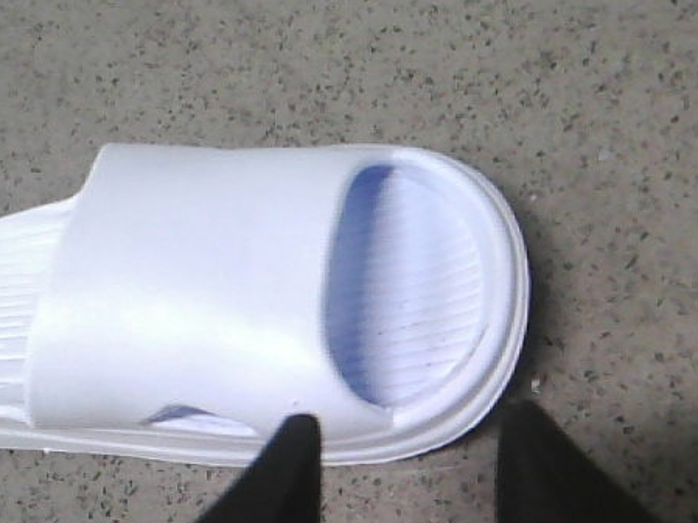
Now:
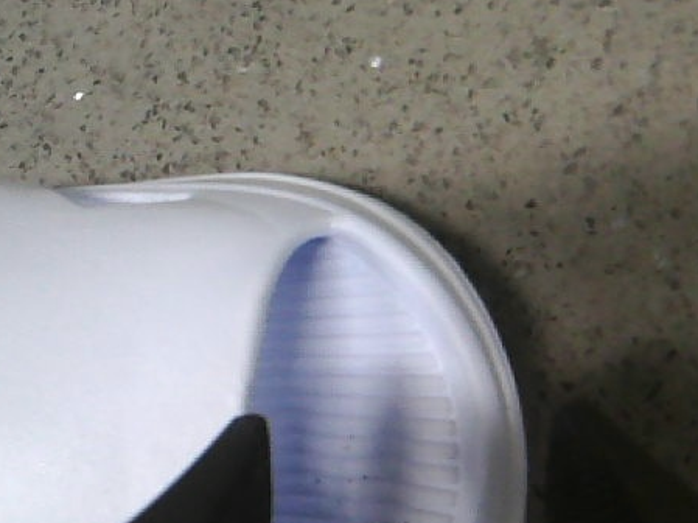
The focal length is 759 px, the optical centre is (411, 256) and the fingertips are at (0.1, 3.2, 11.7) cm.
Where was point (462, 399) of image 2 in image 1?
[485, 257]
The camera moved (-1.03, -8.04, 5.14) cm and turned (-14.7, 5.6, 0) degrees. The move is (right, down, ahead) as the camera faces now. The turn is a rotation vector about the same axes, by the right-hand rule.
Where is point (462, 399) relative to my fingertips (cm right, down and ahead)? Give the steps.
Match in image 1: (485, 257)
Lens distortion: small
With the camera's turn undone = (485, 257) rotated by (14.7, -5.6, 0) degrees = (411, 58)
Shift in y = 58 - 399 = -341 px
Pixels from centre = 58 - 256 = -198 px
Depth = (focal length * move down - pixels from centre * move ahead) / shift = (759 * (-8.04) - (-198) * 5.14) / (-341) = (-6102.36 - (-1017.72)) / (-341) = -5084.64 / (-341) = 14.9 cm
Right of the camera = (x - centre x) * depth / focal length = (462 - 411) * 14.9 / 759 = 1.0 cm
Down from the camera = (y - centre y) * depth / focal length = (399 - 256) * 14.9 / 759 = 2.8 cm
Offset = (right, down, depth) - fingertips = (1.0, 2.8, 14.9) - (0.1, 3.2, 11.7) = (0.9, -0.4, 3.2) cm
Is that point where the fingertips would close? no
